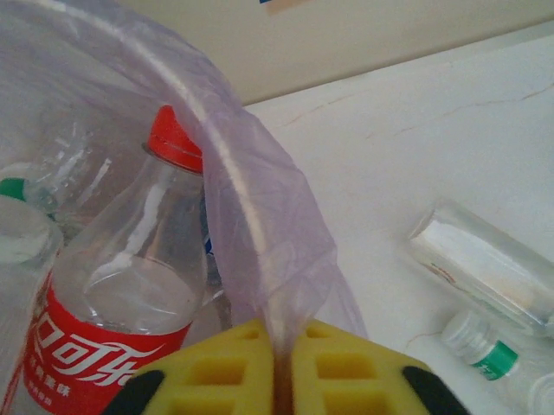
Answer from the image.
3D distance between the spot at (52, 323) and the spot at (409, 262) (mm) = 320
distance from camera to the spot at (52, 323) (mm) = 133
further back: the spot at (234, 351) or the spot at (322, 171) = spot at (322, 171)
farther of the spot at (315, 118) and the spot at (409, 262) = spot at (315, 118)
range to the spot at (467, 278) (mm) = 330
